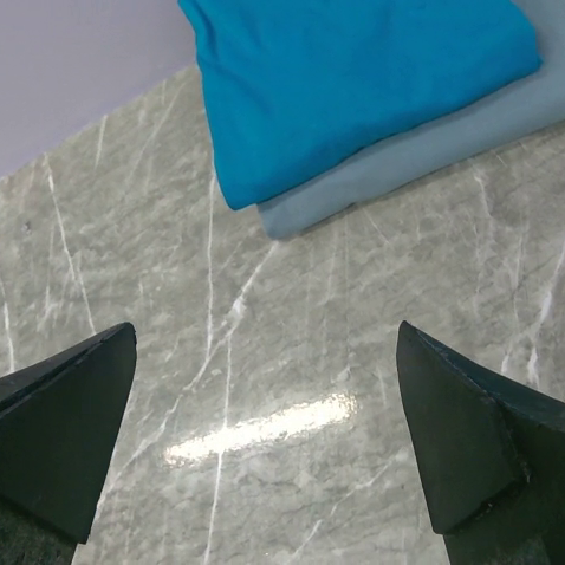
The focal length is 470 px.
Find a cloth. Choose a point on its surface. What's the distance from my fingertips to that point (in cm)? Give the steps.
Where the fingertips would meet: at (263, 336), depth ≈ 14.9 cm
Cloth: at (311, 79), depth ≈ 32.5 cm
Ahead = object depth − fingertip depth = 32.5 − 14.9 = 17.6 cm
Right of the fingertips ≈ 2.7 cm
Down from the fingertips ≈ -15.8 cm
Distance = √(ahead² + right² + down²) = √(17.6² + 2.7² + (-15.8)²) = 23.8 cm
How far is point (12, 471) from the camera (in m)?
0.082
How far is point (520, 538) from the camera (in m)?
0.074
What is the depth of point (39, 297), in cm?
48.2
